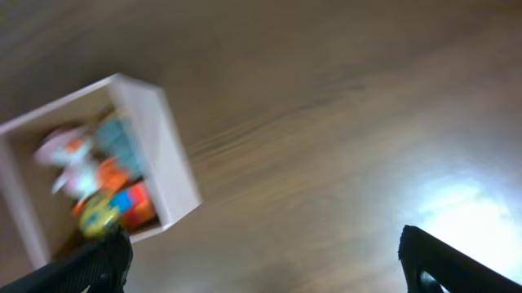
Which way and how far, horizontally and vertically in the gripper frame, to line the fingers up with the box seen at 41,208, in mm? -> 296 to the left, 154 down
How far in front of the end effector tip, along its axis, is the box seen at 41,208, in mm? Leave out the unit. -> 213
